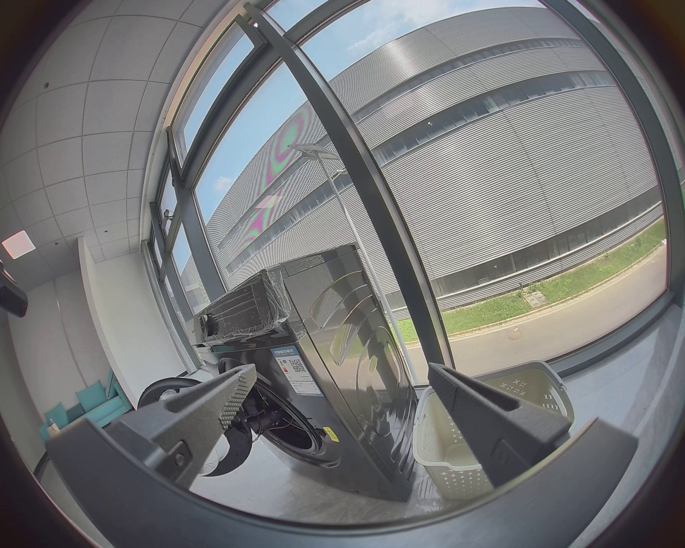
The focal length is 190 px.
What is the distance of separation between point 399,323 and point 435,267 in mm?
255

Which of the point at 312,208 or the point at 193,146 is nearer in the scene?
the point at 312,208

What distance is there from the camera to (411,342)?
691 millimetres

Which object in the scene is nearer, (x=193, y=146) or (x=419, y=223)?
(x=419, y=223)

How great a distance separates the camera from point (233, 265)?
51.25 inches

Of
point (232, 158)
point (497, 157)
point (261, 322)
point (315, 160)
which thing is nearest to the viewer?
point (261, 322)

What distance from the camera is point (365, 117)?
61.4cm

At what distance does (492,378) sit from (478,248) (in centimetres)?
42.4

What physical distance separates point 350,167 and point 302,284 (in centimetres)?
44.5

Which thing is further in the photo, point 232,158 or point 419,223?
point 232,158

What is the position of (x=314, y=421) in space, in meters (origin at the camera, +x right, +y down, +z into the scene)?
(-0.062, 0.332, 0.346)

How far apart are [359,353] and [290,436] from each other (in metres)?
0.453

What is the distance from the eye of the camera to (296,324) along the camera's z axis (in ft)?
0.965

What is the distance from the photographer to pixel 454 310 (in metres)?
0.660

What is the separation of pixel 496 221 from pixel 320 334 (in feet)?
2.151

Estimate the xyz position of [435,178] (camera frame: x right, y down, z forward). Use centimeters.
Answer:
(32.7, -33.6, 56.8)

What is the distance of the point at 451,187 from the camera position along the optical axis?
55.0 centimetres

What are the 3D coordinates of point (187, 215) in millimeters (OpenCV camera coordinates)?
(-1396, -525, 1336)

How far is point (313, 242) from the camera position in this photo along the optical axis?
86.4 centimetres

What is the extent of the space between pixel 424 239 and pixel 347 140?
441 millimetres

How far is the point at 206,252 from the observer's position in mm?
1406

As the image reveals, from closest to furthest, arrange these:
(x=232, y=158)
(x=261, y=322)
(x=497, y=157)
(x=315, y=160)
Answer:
(x=261, y=322)
(x=497, y=157)
(x=315, y=160)
(x=232, y=158)

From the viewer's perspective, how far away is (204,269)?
135.8cm
